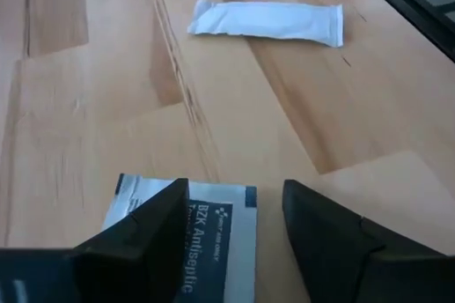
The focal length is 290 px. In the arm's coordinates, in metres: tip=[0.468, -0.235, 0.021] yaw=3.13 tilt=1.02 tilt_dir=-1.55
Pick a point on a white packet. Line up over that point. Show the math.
White packet: pixel (278, 20)
Where the gripper would land: (241, 205)
Error right in the image ≈ 0.032 m
Error up in the image ≈ 0.127 m
Image right, in the arm's axes = (cos(yaw), sin(yaw)) = (cos(3.13), sin(3.13)) = (-1.000, 0.012)
Image up, in the arm's axes = (-sin(yaw), cos(yaw)) = (-0.012, -1.000)
Move = error right · image right + error up · image up = 0.032 · (-1.000, 0.012) + 0.127 · (-0.012, -1.000) = (-0.034, -0.127) m
Target = tip + move = (0.468, -0.235) + (-0.034, -0.127) = (0.434, -0.362) m
Length of the move = √((-0.034)² + (-0.127)²) = 0.131 m
Lined up before moving (within 0.02 m)? 0.131 ≥ 0.02, so no
